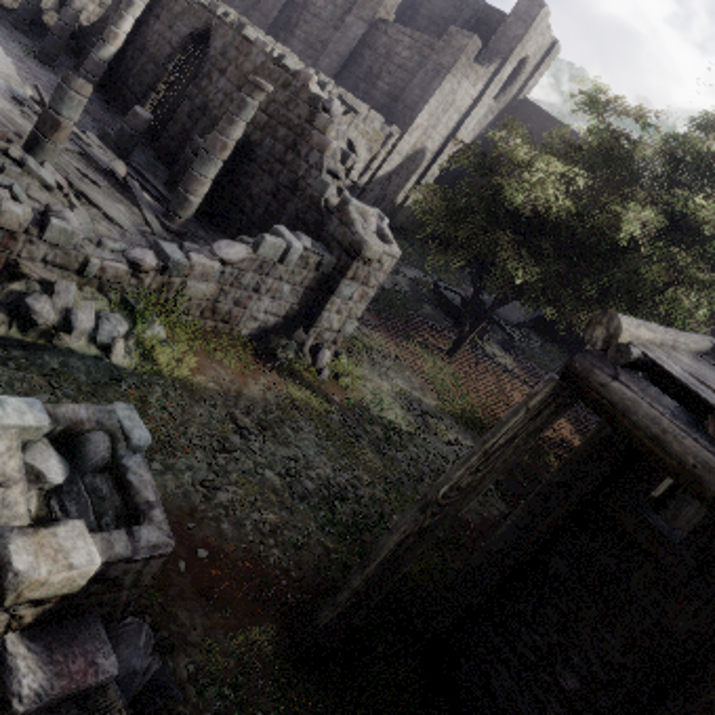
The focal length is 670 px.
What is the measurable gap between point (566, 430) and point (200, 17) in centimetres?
1827

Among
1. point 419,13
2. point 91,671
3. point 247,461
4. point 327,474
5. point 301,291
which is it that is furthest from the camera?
point 419,13

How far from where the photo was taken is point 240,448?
11242 mm

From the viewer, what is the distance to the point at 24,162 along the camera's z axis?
35.9 ft

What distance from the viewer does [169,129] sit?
19723 millimetres

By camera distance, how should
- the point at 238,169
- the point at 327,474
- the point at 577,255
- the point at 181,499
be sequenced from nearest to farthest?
the point at 181,499 < the point at 327,474 < the point at 238,169 < the point at 577,255

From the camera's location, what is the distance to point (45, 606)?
16.4ft

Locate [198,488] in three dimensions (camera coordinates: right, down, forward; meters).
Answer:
(-2.23, 1.76, 9.86)

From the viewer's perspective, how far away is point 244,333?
47.6ft

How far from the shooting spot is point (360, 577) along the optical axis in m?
8.34

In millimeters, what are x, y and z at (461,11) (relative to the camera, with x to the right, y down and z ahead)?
(6272, -20781, 37604)

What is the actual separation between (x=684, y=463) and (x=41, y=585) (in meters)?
5.37

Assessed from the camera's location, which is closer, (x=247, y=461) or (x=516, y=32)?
(x=247, y=461)

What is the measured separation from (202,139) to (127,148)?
2.07 metres

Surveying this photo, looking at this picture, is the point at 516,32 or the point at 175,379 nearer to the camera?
the point at 175,379

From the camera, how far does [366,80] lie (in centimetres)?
3063

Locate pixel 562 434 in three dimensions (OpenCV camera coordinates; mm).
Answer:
(6753, 2348, 23022)

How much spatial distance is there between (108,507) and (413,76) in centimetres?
2834

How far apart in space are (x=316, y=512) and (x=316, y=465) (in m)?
1.19

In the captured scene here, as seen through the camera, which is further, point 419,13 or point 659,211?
point 419,13

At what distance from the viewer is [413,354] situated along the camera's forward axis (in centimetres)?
2036

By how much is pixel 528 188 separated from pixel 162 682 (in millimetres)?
15263

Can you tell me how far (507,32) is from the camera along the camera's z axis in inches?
1260
